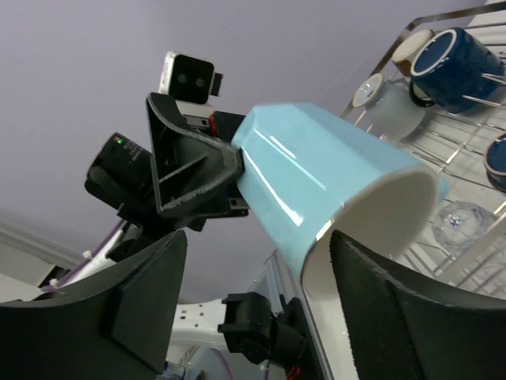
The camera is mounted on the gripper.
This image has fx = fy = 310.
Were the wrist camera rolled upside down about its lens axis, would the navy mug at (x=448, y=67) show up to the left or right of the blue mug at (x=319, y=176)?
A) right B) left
B
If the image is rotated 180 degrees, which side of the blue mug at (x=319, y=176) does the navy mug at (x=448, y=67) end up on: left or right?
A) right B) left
B
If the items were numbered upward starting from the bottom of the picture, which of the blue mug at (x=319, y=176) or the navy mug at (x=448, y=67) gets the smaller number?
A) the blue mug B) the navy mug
A
